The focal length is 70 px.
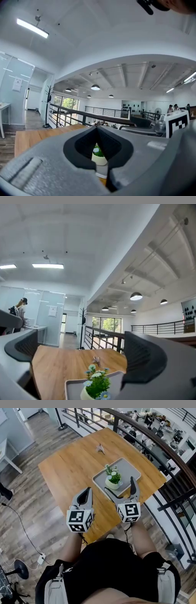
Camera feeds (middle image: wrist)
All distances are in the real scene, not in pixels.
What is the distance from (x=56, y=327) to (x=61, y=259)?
305.2 centimetres

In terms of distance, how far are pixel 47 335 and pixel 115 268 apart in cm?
338.3

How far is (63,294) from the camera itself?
289.3 cm

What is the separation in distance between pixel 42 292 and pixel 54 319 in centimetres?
149.9

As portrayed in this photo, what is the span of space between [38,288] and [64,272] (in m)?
1.547

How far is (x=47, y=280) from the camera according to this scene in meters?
2.704

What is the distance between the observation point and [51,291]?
2682mm

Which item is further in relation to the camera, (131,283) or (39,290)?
(131,283)

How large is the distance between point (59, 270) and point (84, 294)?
184.3cm

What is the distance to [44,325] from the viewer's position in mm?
2217

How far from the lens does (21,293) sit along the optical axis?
1.977m

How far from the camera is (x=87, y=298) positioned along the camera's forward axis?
10.681 ft

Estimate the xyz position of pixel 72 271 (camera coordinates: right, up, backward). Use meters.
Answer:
(-1.247, 1.604, -3.090)

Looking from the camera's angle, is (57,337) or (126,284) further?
(126,284)

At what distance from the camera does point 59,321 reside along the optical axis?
2.546m

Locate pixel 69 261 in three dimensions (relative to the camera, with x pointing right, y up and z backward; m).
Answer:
(-1.192, 1.842, -2.532)

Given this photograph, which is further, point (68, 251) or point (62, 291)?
point (62, 291)

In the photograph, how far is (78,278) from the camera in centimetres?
339.0

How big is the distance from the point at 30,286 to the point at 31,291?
0.310 metres

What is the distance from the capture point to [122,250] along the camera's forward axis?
1.057 m

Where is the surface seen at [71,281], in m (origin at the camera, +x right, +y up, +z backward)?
(-1.309, 1.081, -3.217)
